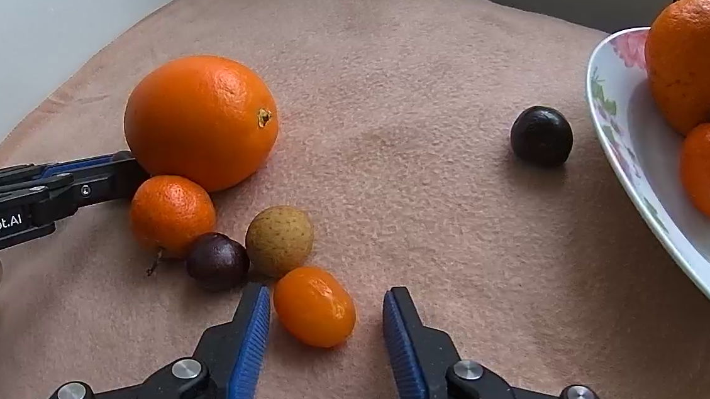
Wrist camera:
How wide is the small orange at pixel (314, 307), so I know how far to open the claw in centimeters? 2.8cm
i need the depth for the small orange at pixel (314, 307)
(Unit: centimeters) 11.5cm
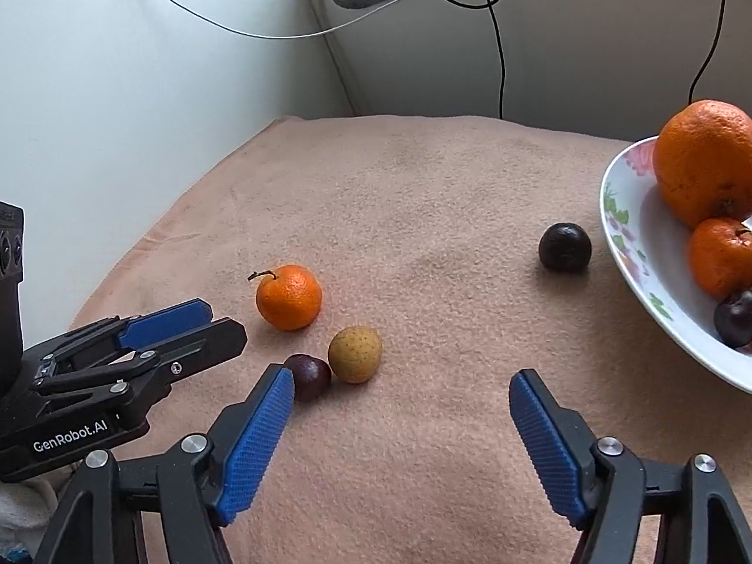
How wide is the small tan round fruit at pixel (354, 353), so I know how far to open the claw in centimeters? 2.4cm
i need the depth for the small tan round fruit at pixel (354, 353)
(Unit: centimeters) 15.5cm
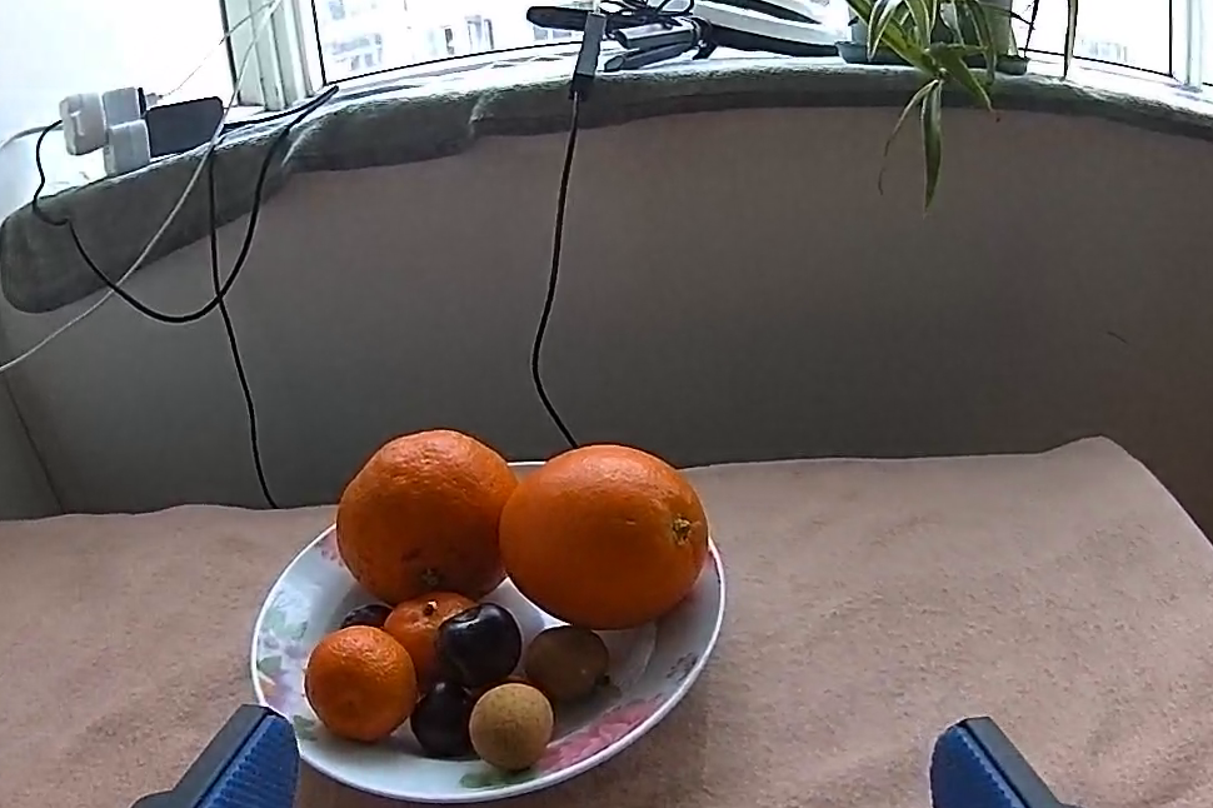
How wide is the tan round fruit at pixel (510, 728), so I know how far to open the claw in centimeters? 2.4cm
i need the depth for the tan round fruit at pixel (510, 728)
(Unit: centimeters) 21.2cm
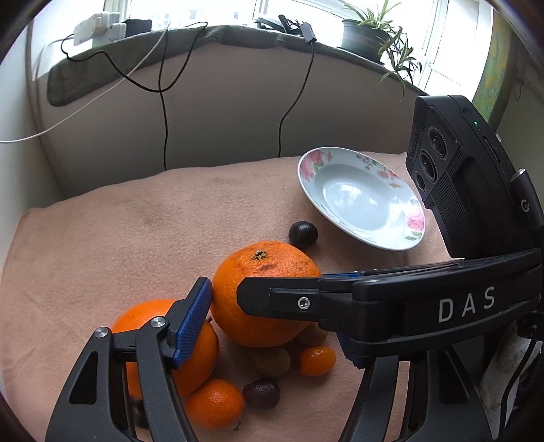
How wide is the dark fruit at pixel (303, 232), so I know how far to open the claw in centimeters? 2.8cm
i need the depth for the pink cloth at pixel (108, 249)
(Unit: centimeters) 16.1cm
